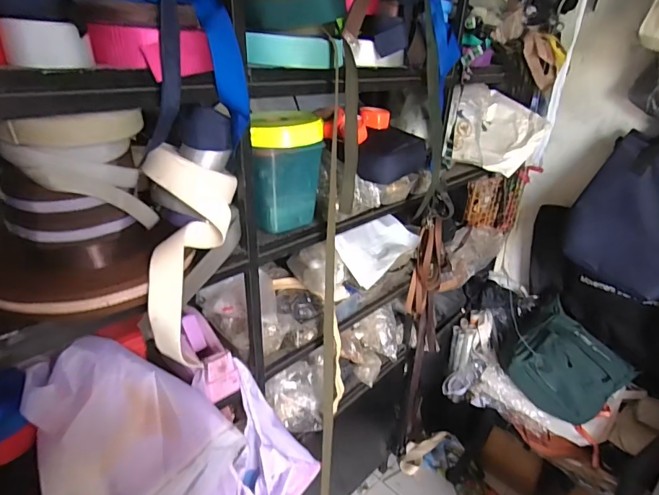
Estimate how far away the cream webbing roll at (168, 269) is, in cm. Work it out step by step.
Edge pixels: (189, 161), (189, 367)
Real size ~ 28.8 cm
Apparent size = 367 - 161 = 206 px
Focal length ~ 420 px
Distance from the camera = focal length * real size / apparent size = 420 * 28.8 / 206 = 58.7 cm
